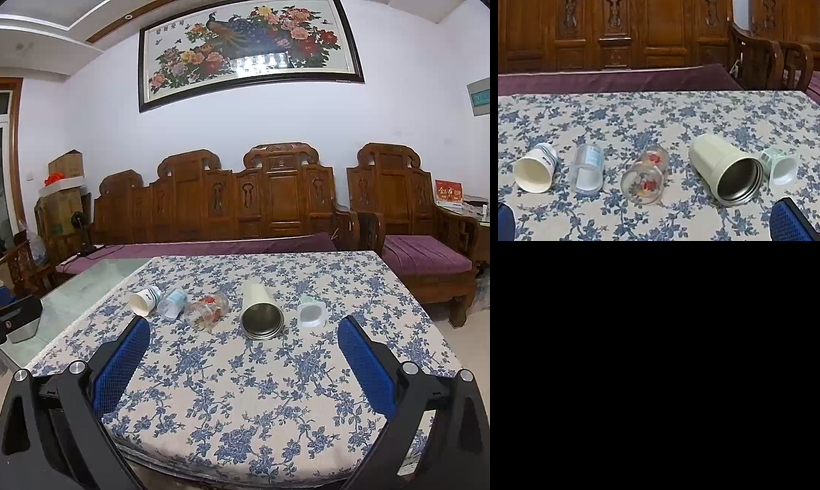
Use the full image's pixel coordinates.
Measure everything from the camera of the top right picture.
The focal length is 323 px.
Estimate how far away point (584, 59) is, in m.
1.56
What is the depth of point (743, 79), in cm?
138.5
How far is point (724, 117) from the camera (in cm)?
81.1
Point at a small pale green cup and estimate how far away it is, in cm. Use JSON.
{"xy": [779, 166], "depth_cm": 53.7}
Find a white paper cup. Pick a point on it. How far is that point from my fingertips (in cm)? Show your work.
Where the fingertips would meet: pixel (642, 197), depth ≈ 13.1 cm
White paper cup: pixel (535, 168), depth ≈ 52.0 cm
Ahead = object depth - fingertip depth = 52.0 - 13.1 = 38.9 cm
Right of the fingertips ≈ -18.2 cm
Down from the fingertips ≈ 6.0 cm
Distance = √(ahead² + right² + down²) = √(38.9² + (-18.2)² + 6.0²) = 43.4 cm
